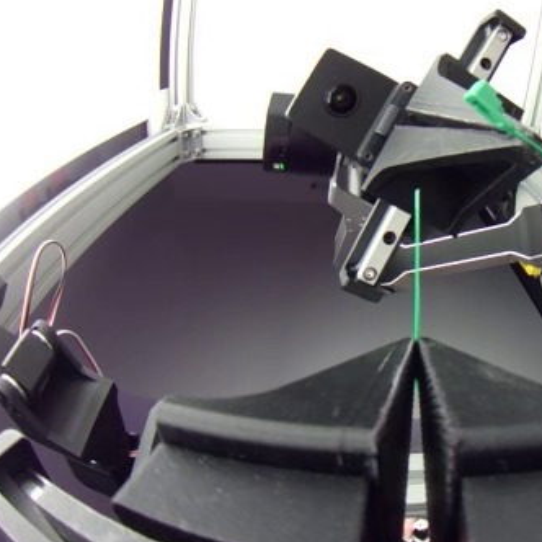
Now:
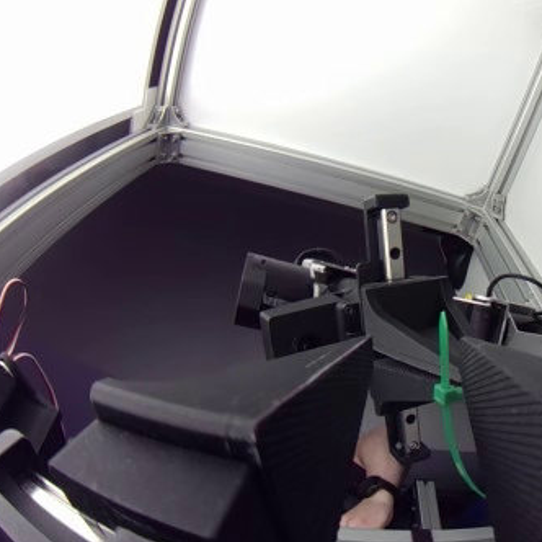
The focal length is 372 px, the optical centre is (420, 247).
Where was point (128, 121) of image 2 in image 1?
[144, 124]
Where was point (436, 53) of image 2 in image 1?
[443, 1]
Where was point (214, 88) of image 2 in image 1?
[227, 77]
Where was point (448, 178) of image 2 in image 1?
hidden
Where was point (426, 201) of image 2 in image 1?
hidden
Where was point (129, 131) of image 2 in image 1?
[148, 133]
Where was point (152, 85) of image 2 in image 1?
[163, 87]
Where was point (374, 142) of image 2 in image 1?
hidden
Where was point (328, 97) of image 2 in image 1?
hidden
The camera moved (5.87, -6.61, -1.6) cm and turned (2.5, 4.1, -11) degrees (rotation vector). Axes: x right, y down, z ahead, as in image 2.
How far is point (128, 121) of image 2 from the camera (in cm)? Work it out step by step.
In image 1: (144, 124)
Lens distortion: too large to triangulate
Depth: about 51.9 cm
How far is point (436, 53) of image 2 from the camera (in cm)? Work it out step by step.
In image 1: (443, 1)
Lens distortion: too large to triangulate
Depth: about 66.6 cm
